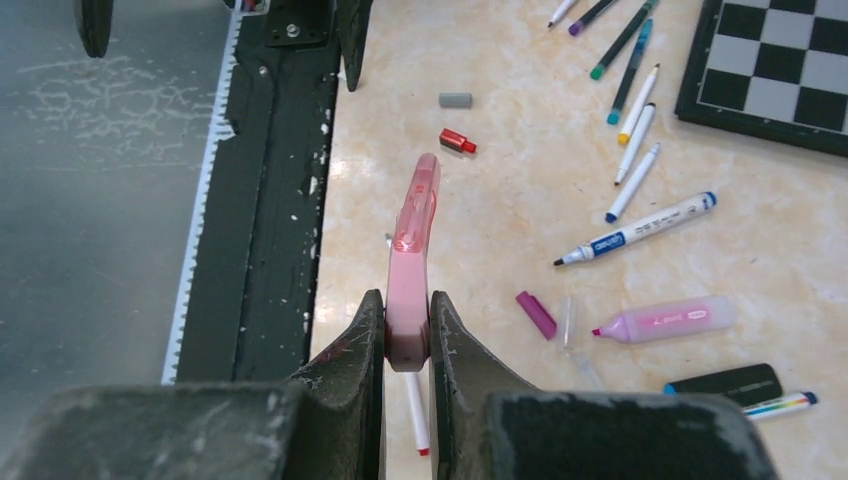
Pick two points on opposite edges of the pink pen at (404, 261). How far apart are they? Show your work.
True size ≈ 1.2 cm
Endpoints: (389, 260), (425, 263)
Apparent size = √((425 - 389)² + (263 - 260)²) = 36 px
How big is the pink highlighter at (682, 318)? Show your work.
True size ≈ 10.6 cm
Endpoints: (593, 334), (733, 309)
Apparent size = √((733 - 593)² + (334 - 309)²) = 142 px
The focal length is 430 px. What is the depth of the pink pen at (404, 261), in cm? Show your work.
Depth = focal length × true size / apparent size = 430 × 1.2 / 36 = 14.3 cm
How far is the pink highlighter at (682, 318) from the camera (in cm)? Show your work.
Depth = focal length × true size / apparent size = 430 × 10.6 / 142 = 32.1 cm
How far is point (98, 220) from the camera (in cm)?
43.1
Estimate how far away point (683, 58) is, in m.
0.40
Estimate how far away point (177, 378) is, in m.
0.37
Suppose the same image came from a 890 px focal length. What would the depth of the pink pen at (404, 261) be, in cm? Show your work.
Depth = focal length × true size / apparent size = 890 × 1.2 / 36 = 29.7 cm
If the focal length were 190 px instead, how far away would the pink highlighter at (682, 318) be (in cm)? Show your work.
Depth = focal length × true size / apparent size = 190 × 10.6 / 142 = 14.2 cm
